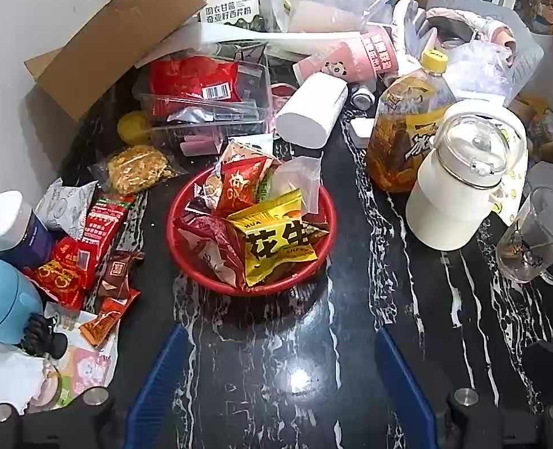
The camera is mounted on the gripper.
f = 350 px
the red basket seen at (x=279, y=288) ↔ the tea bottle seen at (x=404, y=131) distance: 22.8 cm
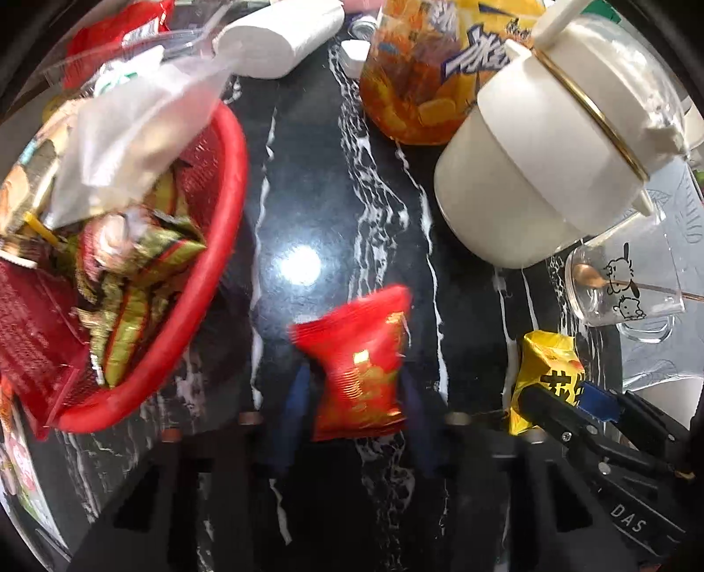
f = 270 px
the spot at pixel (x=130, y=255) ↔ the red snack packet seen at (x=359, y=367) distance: 9.1 cm
